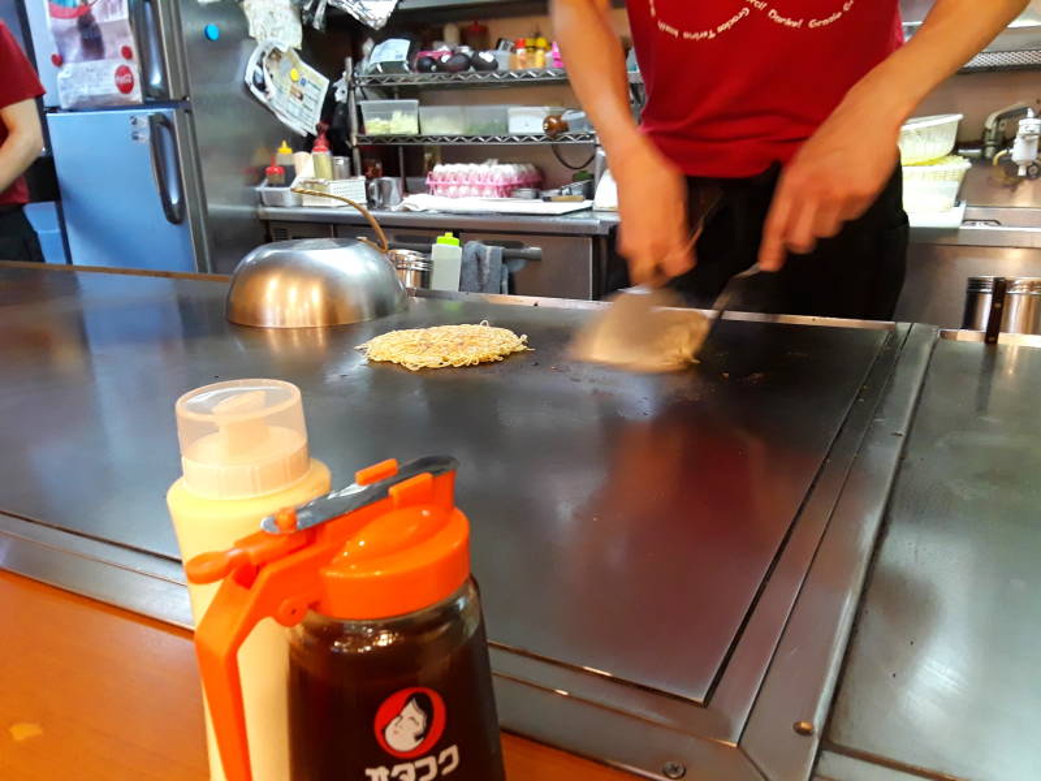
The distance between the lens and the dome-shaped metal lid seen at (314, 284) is 180 cm.
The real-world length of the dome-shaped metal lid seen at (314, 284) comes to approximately 26 cm.
